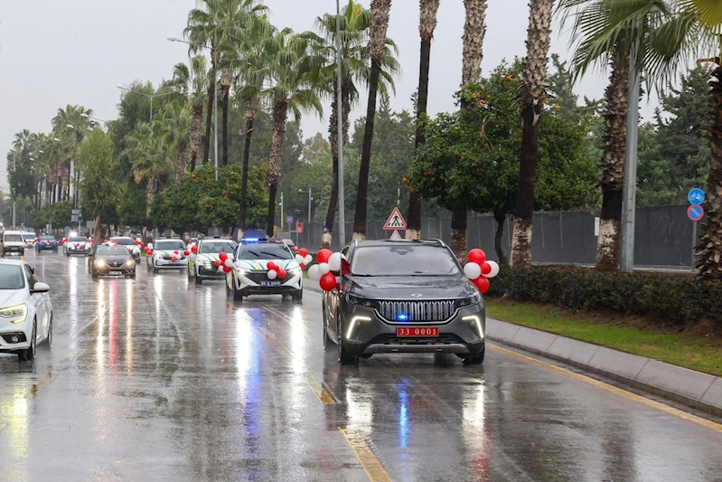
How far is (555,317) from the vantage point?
71.6 feet

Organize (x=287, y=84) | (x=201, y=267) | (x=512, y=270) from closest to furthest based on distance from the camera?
(x=512, y=270) → (x=201, y=267) → (x=287, y=84)

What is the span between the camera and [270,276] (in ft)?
103

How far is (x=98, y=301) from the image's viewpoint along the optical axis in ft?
101

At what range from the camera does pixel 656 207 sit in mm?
43344

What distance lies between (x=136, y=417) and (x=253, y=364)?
4.87 m

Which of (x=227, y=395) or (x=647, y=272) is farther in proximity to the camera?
(x=647, y=272)

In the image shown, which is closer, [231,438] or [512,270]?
[231,438]

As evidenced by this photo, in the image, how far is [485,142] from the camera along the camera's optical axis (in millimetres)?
31391

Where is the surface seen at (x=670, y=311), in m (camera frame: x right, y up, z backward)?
(5.01, -1.14, -17.83)

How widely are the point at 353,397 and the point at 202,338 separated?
808 cm

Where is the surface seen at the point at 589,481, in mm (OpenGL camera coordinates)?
(1655, -1740, -7980)

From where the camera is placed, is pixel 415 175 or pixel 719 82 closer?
pixel 719 82

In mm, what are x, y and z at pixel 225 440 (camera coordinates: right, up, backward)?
(-1172, -1727, -9531)

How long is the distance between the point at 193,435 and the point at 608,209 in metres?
15.6

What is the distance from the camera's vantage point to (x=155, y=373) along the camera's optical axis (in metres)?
14.6

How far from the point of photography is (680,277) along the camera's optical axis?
19.2m

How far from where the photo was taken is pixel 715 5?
16.2 metres

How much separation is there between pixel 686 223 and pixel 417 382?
30.2 m

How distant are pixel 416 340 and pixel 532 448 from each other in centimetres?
543

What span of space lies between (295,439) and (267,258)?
75.2ft

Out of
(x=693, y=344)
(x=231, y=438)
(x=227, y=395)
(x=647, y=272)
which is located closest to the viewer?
(x=231, y=438)

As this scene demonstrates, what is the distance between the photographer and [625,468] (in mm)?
8461
